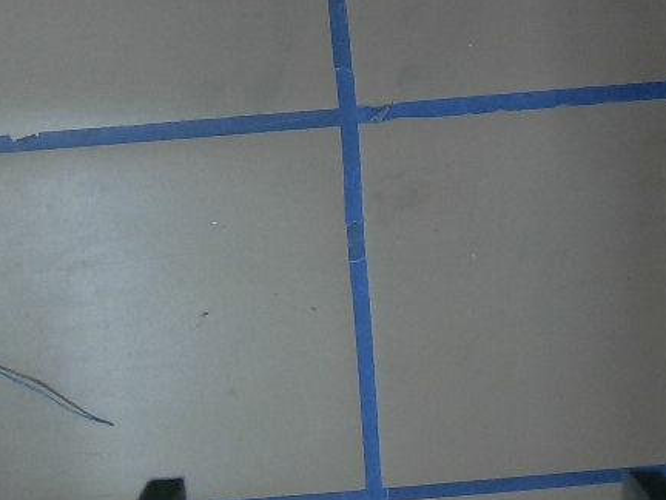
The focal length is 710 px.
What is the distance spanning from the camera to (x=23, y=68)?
397 mm

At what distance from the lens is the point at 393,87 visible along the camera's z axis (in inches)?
15.76

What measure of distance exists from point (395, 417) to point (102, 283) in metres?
0.197

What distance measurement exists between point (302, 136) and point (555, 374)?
21.4 cm

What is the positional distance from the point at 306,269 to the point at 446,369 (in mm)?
108

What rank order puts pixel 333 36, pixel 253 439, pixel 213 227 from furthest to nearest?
1. pixel 253 439
2. pixel 213 227
3. pixel 333 36

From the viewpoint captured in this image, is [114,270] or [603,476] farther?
[603,476]

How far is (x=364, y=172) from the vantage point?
412 mm

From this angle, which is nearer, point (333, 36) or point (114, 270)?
point (333, 36)

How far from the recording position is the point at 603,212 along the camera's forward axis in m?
0.418

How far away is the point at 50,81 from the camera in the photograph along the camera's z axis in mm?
399

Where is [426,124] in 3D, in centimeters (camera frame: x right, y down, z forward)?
(5.4, -7.2, 40.6)

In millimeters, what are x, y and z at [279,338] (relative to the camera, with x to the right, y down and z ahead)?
(-32, 54, 437)

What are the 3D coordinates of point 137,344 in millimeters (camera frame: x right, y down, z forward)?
(-118, 57, 437)

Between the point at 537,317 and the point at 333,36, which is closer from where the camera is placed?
the point at 333,36

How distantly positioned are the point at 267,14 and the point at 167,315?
185mm

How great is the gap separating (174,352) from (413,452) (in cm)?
16.3

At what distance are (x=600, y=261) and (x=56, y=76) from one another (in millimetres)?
333

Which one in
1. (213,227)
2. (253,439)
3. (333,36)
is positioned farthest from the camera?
(253,439)

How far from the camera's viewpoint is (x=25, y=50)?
15.54 inches

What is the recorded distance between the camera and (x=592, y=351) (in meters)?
0.439

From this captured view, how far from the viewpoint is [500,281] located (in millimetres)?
428

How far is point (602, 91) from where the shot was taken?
1.316 feet
